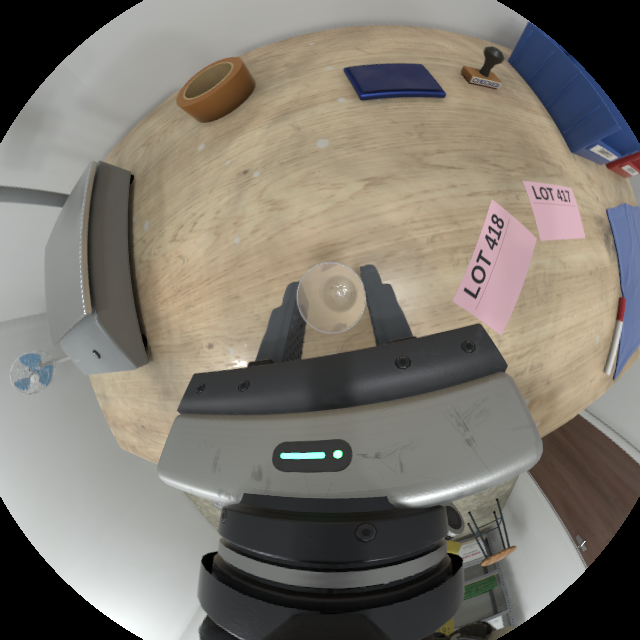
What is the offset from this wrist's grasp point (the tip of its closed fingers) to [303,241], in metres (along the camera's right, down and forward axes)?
(-0.025, -0.052, 0.052)

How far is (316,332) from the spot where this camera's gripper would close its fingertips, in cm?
7.4

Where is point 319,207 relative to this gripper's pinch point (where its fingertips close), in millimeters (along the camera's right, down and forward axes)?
(-9, -85, 44)

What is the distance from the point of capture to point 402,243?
0.187 metres

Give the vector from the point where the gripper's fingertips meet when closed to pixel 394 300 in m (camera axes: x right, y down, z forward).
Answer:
(0.027, 0.014, -0.049)

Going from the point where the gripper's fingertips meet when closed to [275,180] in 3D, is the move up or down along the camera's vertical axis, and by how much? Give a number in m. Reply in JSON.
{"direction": "up", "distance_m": 0.123}

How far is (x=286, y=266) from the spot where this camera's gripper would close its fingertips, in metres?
0.077

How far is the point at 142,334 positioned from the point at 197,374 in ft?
0.935

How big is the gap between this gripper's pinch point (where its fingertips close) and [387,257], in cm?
7.5

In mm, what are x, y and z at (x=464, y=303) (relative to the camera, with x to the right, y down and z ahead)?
(142, -16, 184)

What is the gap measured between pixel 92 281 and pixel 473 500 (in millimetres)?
2524

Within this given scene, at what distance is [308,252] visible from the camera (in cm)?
20.3

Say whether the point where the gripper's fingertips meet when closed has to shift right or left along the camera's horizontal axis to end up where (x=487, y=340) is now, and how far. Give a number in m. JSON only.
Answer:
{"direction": "right", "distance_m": 0.041}

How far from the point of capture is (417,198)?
17.6 cm

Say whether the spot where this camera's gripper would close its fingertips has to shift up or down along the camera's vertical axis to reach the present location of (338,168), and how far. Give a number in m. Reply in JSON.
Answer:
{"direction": "up", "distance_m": 0.128}

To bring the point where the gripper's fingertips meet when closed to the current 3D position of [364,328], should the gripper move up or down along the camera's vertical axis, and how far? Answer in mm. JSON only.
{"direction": "down", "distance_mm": 32}

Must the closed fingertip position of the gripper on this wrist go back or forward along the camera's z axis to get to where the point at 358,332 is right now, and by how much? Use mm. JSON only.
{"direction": "forward", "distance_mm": 56}

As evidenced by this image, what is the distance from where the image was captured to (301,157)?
0.188m

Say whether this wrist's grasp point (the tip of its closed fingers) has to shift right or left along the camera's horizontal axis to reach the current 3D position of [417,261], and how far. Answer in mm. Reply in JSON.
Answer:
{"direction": "right", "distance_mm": 82}

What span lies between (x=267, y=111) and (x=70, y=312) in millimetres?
376
